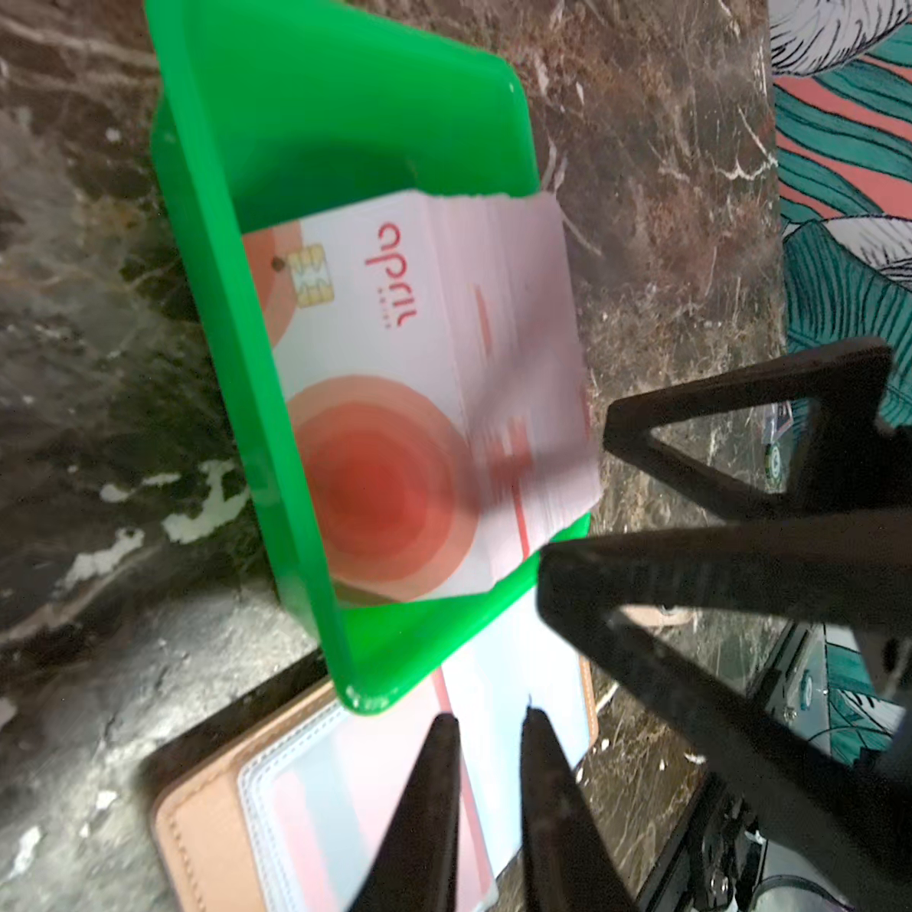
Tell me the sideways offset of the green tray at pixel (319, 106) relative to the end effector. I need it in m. 0.040 m to the left
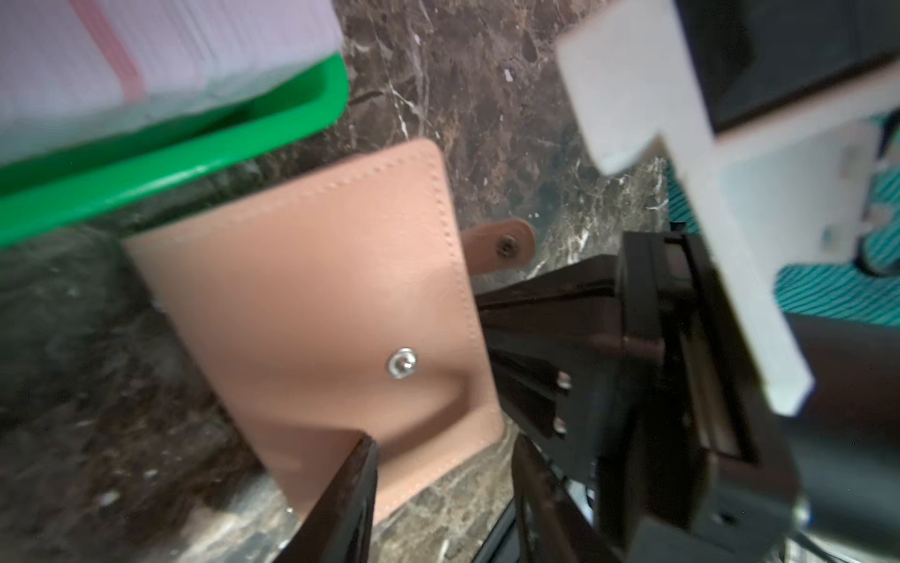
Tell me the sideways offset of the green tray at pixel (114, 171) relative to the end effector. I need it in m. 0.054 m to the left
